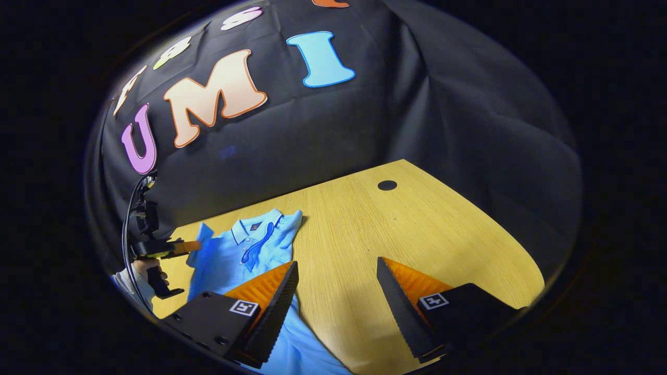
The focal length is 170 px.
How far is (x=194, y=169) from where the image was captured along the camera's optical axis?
425mm

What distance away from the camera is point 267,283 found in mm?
97

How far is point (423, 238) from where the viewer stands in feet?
0.855

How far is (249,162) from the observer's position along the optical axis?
1.541 ft

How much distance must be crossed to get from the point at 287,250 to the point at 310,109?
43.7 centimetres

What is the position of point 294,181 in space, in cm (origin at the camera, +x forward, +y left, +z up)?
(54.5, 13.2, 3.8)

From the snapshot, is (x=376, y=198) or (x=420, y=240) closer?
(x=420, y=240)

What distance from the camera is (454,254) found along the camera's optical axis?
206mm

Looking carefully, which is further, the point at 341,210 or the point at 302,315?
the point at 341,210

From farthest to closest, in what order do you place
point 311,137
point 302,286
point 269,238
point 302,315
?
1. point 311,137
2. point 269,238
3. point 302,286
4. point 302,315

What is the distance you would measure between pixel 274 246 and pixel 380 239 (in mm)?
219

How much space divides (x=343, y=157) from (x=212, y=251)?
0.522 m

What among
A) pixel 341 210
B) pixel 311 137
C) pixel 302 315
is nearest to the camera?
pixel 302 315

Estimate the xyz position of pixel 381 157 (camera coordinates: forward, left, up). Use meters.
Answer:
(0.592, -0.175, 0.144)

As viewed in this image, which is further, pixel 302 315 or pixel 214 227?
pixel 214 227

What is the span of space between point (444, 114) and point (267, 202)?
79.4 cm

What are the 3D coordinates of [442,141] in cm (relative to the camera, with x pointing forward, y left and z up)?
(59.6, -47.8, 25.2)

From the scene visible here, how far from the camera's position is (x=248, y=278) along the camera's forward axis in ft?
0.837

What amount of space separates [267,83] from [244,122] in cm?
15.5

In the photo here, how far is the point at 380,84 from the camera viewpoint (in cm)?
44.6

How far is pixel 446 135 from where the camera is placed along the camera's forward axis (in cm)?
56.0

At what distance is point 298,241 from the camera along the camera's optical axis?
340 mm

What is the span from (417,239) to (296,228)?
0.262 metres
